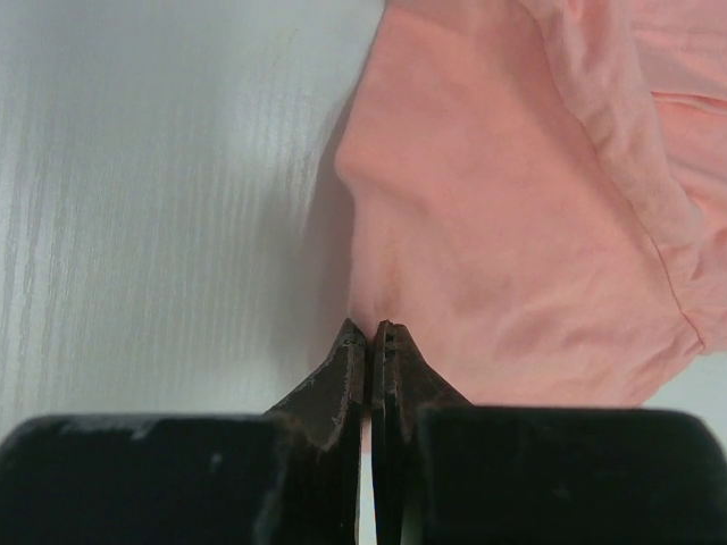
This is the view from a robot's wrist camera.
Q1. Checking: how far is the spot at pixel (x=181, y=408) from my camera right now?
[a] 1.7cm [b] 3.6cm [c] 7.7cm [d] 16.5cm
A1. [d] 16.5cm

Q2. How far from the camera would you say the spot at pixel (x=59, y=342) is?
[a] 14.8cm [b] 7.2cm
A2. [a] 14.8cm

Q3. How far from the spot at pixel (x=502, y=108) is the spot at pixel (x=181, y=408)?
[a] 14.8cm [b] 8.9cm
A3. [a] 14.8cm

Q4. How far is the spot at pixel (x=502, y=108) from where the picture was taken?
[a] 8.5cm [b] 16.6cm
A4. [b] 16.6cm

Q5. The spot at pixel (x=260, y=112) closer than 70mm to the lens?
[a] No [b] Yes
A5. [a] No

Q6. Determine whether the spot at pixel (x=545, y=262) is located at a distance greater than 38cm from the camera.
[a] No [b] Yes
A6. [a] No

